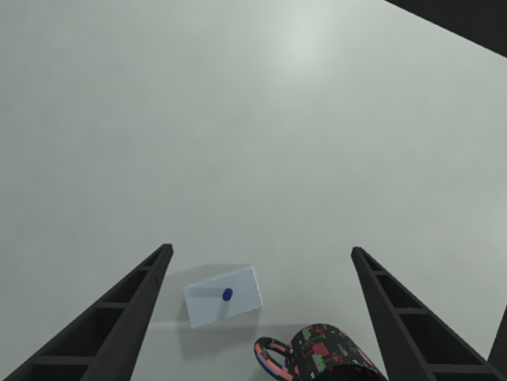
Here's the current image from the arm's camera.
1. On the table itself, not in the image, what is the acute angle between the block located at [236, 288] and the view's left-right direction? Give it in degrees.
16°
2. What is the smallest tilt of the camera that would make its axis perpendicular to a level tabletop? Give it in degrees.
9°
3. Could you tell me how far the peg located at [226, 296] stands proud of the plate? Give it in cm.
1.5 centimeters
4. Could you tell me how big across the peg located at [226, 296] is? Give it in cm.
0.8 centimeters
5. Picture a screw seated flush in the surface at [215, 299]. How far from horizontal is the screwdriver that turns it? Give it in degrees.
90°
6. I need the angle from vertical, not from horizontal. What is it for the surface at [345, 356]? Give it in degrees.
0°
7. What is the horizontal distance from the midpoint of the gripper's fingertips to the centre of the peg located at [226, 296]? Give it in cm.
6.0 centimeters
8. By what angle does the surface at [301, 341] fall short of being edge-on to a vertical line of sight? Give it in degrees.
1°
